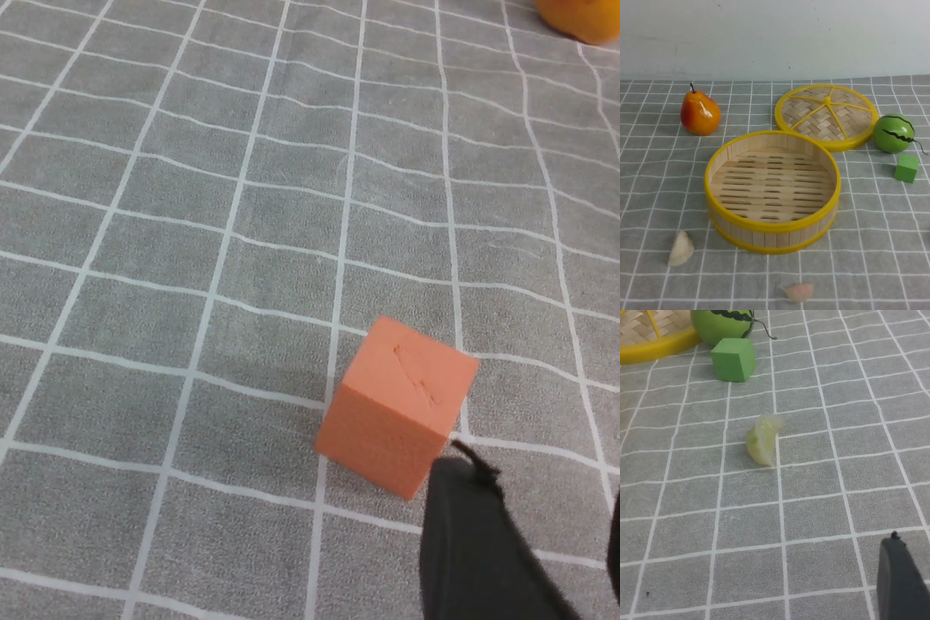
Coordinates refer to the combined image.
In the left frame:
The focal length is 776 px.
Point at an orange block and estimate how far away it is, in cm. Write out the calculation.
Position in the image: (396, 405)
Opposite edges: (360, 474), (431, 339)
Size in pixels = √((431 - 360)² + (474 - 339)²) = 153 px
Real size ≈ 4.8 cm
Distance = focal length · real size / size in pixels = 776 · 4.8 / 153 = 24.3 cm
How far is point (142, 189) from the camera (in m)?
0.33
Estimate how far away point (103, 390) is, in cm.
25.0
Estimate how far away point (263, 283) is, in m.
0.30
